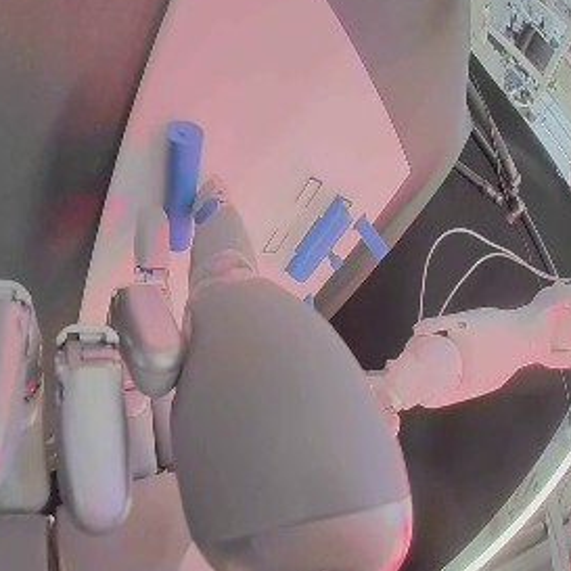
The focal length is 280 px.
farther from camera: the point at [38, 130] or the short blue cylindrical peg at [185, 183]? short blue cylindrical peg at [185, 183]
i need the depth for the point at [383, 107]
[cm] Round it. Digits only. 21
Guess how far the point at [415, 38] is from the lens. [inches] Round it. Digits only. 7
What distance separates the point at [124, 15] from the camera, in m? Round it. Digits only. 0.06
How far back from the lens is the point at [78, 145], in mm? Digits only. 75
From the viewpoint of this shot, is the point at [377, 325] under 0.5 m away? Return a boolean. false
